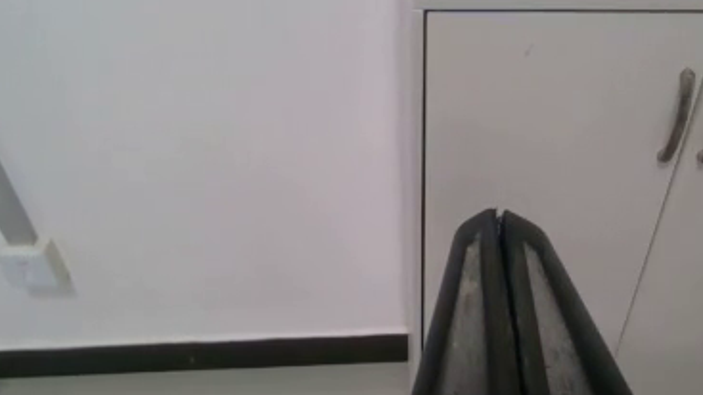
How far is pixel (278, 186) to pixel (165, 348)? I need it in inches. 18.2 in
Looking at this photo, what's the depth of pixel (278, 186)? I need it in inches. 42.2 in
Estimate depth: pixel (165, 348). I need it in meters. 1.293 m
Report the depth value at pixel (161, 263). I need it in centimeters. 118.4 cm
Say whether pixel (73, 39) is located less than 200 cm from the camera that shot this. yes
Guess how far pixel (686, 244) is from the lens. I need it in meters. 0.722 m
